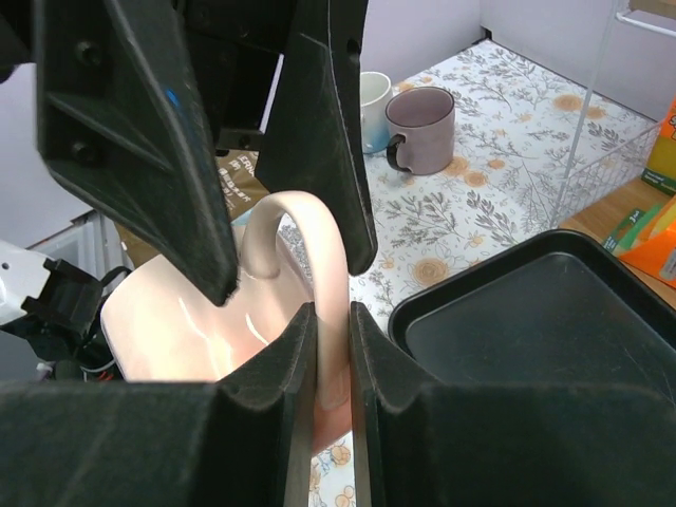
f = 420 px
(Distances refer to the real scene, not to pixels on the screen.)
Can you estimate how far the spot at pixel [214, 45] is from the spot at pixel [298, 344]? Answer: About 11.0 cm, straight-line.
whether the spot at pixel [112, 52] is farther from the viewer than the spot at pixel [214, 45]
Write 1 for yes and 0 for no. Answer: 0
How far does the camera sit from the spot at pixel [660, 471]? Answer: I'd say 3.0 cm.
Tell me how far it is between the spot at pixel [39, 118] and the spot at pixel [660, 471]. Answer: Best guess: 15.4 cm.
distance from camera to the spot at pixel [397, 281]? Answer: Depth: 48.8 cm.
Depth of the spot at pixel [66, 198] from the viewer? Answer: Looks like 68.3 cm.
